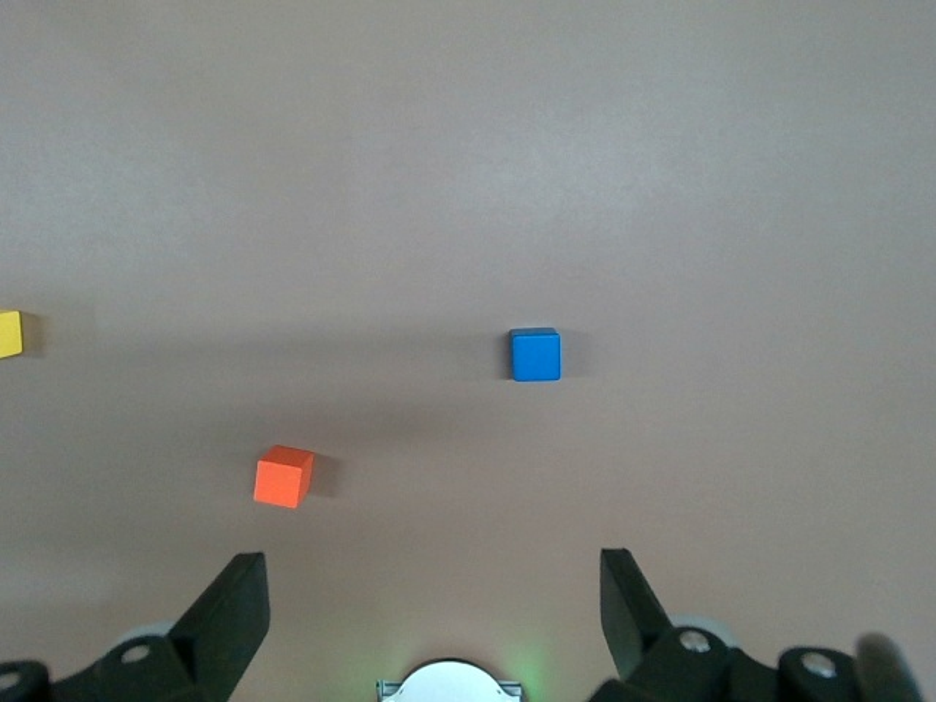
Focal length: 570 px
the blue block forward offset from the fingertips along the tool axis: 43cm
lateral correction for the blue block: Right
